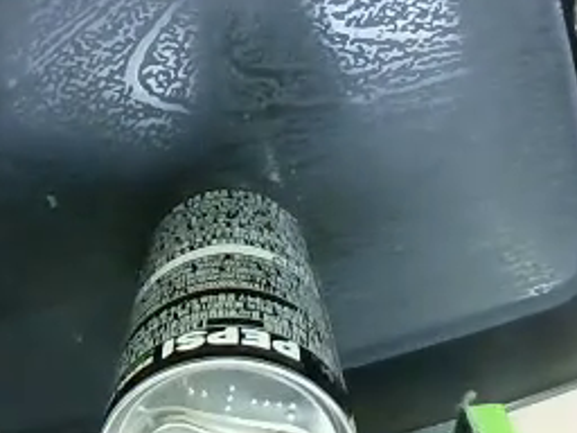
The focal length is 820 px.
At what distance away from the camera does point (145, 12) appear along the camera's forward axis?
245mm

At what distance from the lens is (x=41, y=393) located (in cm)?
28.4

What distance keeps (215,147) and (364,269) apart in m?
0.066

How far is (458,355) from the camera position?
0.284 metres

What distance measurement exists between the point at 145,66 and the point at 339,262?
0.092 m

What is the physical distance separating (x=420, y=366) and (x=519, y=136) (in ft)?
0.284

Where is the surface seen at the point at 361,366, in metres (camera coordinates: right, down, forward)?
(0.027, 0.054, 0.290)

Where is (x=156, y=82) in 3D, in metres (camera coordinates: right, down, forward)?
(-0.041, -0.042, 0.252)

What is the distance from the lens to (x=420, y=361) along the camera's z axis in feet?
0.939

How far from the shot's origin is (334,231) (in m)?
0.274

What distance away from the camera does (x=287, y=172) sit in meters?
0.265

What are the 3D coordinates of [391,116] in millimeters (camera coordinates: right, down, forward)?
(34, -32, 263)

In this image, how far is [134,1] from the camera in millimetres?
243

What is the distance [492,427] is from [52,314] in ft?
0.619

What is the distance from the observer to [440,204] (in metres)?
0.274

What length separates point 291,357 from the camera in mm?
161

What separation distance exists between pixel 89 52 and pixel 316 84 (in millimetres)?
73

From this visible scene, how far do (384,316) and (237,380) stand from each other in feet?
0.443
